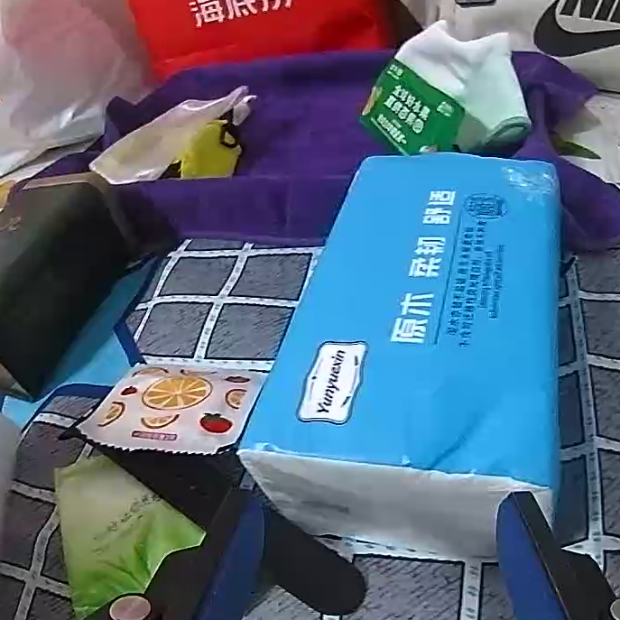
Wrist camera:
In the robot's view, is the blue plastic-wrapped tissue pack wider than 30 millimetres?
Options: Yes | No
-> Yes
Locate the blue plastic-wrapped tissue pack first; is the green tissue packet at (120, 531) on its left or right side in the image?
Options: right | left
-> left
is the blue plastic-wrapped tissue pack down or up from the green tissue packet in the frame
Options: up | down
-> up
